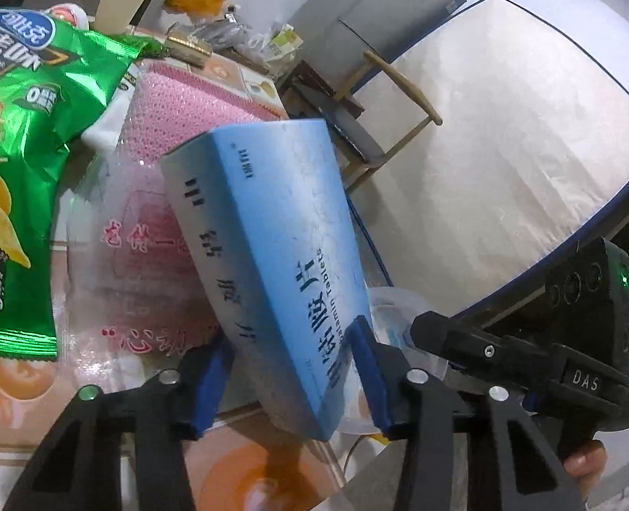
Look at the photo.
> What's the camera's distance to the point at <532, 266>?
97.7 cm.
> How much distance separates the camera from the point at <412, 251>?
134.6 cm.
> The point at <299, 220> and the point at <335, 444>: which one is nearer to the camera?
The point at <299, 220>.
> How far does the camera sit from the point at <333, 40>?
139.7 cm.
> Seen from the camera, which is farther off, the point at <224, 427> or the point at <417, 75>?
The point at <417, 75>.
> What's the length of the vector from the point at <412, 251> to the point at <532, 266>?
60.4 cm.
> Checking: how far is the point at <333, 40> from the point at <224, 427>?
191.7 cm.
